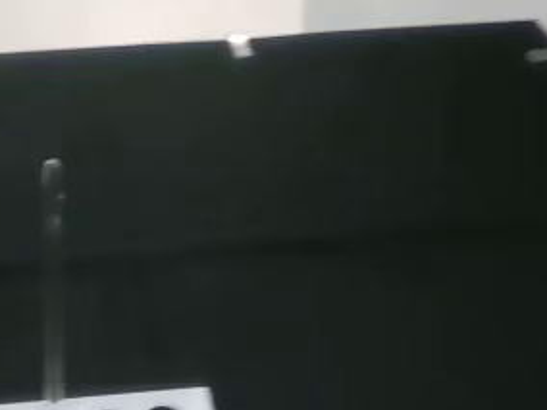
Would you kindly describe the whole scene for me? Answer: A large, very dark surface fills most of the view, with a pale area beyond its top edge. A thin, see-through rod stands out on the left, and part of a white item shows at the bottom. Small whitish pieces sit along the dark surface's top edge.
Distance from camera to the surface at <101, 74> minus distance to the surface at <309, 297>: what is it? Give it in inches. Answer: 9.7in.
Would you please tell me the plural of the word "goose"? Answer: Geese
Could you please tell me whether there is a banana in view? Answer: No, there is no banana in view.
dist the surface at <54, 110> to the rod at <52, 278>? Give it in inches. Answer: 19.6in.
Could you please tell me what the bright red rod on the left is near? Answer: The rod on the left is actually clear rather than bright red, and its lower end is by a white item.
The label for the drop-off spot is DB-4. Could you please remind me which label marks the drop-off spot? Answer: The drop-off spot is labelled DB-4.
